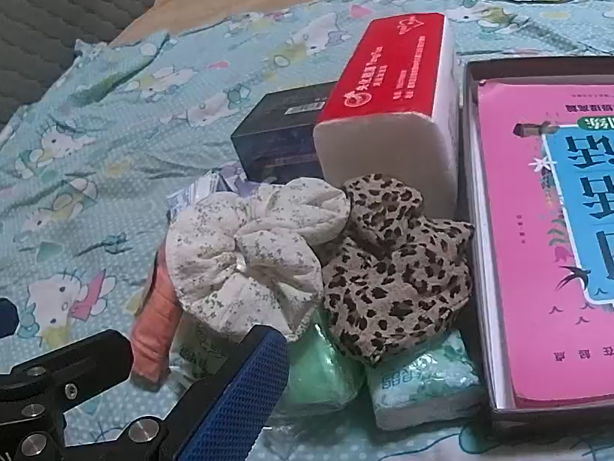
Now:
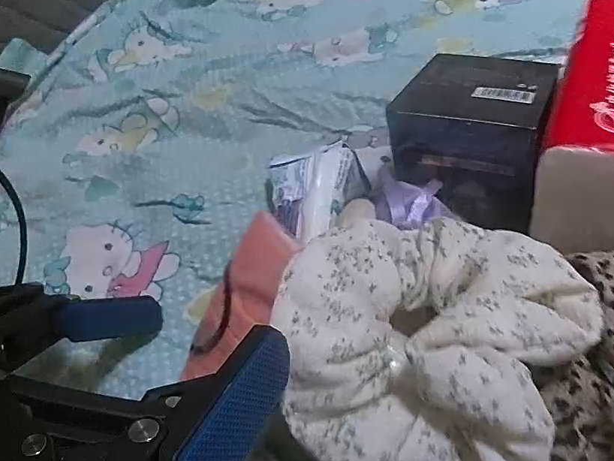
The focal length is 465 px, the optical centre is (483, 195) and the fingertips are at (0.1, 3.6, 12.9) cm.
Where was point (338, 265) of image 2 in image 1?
[201, 212]
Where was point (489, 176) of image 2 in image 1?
[307, 164]
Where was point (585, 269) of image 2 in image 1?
[343, 188]
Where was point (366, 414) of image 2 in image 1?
[223, 286]
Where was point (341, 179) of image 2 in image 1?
[213, 191]
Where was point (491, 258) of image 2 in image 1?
[282, 190]
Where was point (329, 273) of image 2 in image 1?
[196, 216]
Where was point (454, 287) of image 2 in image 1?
[265, 211]
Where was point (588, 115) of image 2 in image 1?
[341, 101]
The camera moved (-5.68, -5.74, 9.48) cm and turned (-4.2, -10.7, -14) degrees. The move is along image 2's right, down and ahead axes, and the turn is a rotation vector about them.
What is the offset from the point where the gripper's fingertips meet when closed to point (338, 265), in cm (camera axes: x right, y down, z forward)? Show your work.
Same point in image 1: (201, 212)
Lens distortion: too large to triangulate
Estimated depth ≈ 13.1 cm
Right of the camera = (x − centre x) × depth / focal length = (338 − 483) × 13.1 / 465 = -4.1 cm
Down from the camera = (y − centre y) × depth / focal length = (265 − 195) × 13.1 / 465 = 2.0 cm
From the fingertips = (right, down, depth) − fingertips = (-4.1, 2.0, 13.1) − (0.1, 3.6, 12.9) = (-4.2, -1.6, 0.2) cm
Would the fingertips close on that exact spot? maybe
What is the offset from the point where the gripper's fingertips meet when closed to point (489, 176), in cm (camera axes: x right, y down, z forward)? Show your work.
Same point in image 1: (307, 164)
Lens distortion: too large to triangulate
Estimated depth ≈ 22.5 cm
Right of the camera = (x − centre x) × depth / focal length = (489 − 483) × 22.5 / 465 = 0.3 cm
Down from the camera = (y − centre y) × depth / focal length = (176 − 195) × 22.5 / 465 = -0.9 cm
From the fingertips = (right, down, depth) − fingertips = (0.3, -0.9, 22.5) − (0.1, 3.6, 12.9) = (0.2, -4.5, 9.6) cm
Would the fingertips close on that exact spot? no
